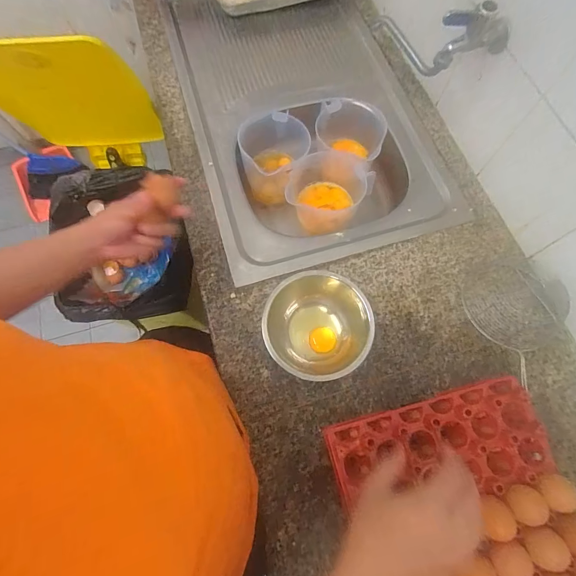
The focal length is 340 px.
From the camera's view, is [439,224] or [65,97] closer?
[439,224]

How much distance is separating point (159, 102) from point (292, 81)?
326 millimetres

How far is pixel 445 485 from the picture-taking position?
0.331m

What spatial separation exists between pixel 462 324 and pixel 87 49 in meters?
0.899

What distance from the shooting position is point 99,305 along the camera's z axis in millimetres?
872

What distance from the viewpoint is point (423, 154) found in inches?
29.41

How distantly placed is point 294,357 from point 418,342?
0.230 metres

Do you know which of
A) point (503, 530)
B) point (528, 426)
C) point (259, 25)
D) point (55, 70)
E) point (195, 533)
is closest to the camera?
point (195, 533)

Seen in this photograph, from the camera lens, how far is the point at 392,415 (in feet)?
1.579

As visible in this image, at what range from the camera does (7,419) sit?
0.675ft

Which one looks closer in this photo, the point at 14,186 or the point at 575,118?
the point at 575,118

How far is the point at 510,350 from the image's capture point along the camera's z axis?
58.7 cm

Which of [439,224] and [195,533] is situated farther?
[439,224]

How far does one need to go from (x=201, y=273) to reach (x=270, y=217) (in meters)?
0.283

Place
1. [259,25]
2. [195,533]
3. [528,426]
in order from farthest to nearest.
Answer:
1. [259,25]
2. [528,426]
3. [195,533]

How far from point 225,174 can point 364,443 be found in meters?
0.576

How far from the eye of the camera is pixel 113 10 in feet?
4.221

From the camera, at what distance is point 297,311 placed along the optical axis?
1.988ft

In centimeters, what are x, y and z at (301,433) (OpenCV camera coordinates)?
(2.2, 23.3, 55.4)

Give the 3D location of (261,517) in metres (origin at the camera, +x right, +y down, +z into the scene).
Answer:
(-0.038, 0.338, 0.511)

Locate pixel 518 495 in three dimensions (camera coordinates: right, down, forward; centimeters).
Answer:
(29.0, 26.1, 43.2)

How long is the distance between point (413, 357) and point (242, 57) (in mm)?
808

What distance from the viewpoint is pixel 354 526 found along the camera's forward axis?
331mm
